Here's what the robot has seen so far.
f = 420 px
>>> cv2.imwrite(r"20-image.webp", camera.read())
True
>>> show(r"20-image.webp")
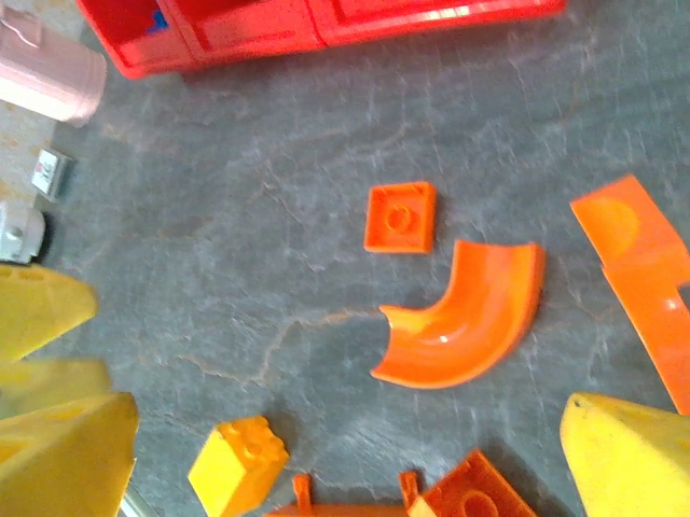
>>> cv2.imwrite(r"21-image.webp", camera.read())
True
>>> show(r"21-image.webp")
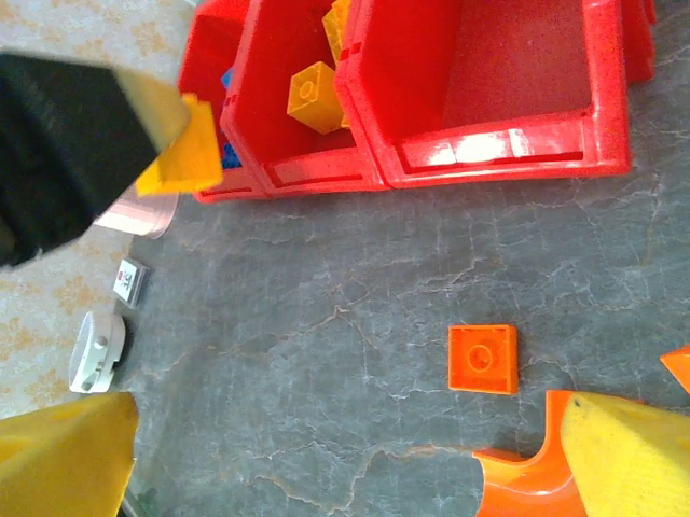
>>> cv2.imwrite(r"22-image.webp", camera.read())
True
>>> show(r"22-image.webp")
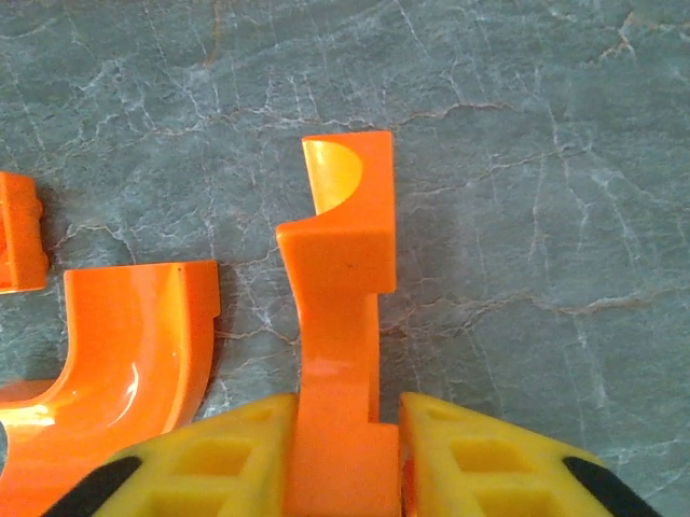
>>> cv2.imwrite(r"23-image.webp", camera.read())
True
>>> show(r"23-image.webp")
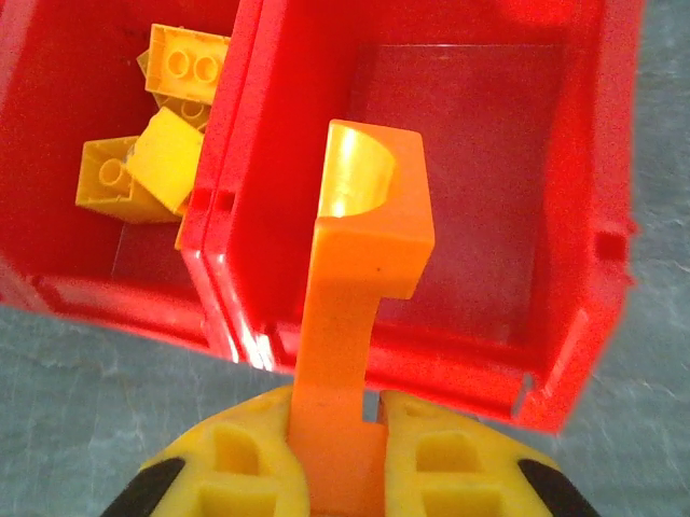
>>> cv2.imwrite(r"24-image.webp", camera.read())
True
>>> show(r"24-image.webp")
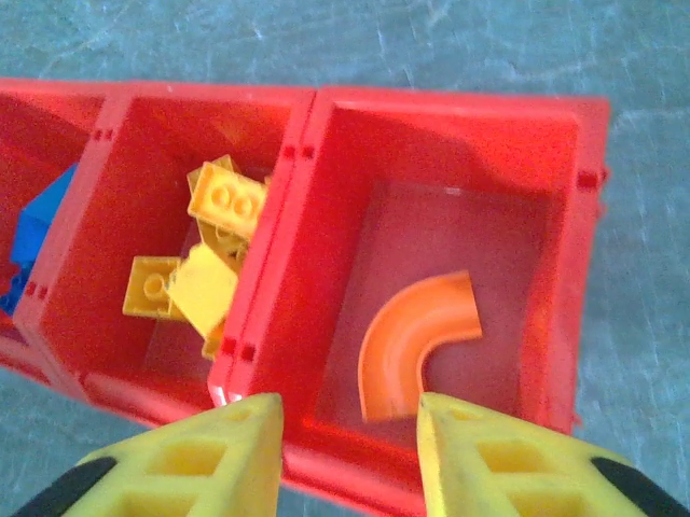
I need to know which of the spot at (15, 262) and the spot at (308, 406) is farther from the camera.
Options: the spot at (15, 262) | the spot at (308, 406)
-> the spot at (15, 262)
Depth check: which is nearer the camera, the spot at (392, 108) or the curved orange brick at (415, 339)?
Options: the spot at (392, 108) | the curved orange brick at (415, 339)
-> the spot at (392, 108)
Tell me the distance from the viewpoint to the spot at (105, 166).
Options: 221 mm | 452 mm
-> 221 mm
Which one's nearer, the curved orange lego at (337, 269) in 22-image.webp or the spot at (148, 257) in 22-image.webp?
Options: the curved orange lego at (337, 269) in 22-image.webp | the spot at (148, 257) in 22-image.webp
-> the curved orange lego at (337, 269) in 22-image.webp
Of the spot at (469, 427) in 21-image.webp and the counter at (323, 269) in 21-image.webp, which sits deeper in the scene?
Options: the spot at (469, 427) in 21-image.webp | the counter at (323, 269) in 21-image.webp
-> the counter at (323, 269) in 21-image.webp
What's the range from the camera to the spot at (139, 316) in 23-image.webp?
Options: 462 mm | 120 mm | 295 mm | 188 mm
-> 188 mm
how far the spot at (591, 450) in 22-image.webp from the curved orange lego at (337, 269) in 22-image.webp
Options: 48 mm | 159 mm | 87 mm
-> 87 mm
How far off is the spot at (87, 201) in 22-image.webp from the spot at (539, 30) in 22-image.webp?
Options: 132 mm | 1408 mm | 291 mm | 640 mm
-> 132 mm
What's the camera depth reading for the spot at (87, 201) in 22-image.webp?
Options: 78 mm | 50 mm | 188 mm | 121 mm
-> 121 mm
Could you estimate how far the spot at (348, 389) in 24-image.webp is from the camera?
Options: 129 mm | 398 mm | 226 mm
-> 226 mm
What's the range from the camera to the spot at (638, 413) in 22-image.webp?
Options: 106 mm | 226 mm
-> 106 mm
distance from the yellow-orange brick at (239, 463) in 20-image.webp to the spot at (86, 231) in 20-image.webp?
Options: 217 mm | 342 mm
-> 342 mm
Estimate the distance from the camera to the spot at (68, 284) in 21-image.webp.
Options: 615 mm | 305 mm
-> 615 mm
